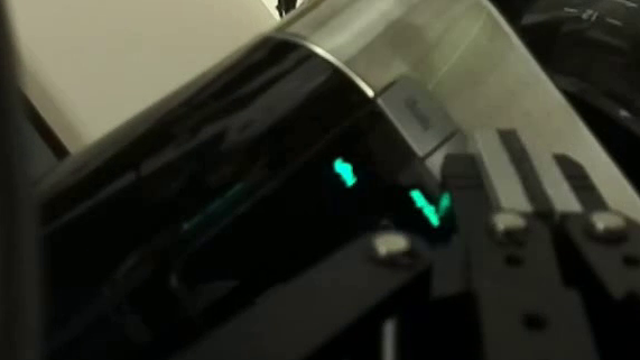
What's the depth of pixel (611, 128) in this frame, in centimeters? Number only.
23.1
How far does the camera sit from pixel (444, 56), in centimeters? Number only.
18.4
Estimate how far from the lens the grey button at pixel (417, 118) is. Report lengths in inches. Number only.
6.9
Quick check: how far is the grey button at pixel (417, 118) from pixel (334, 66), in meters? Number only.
0.021
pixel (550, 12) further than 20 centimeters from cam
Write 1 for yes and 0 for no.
1
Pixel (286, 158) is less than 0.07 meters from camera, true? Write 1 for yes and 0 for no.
0
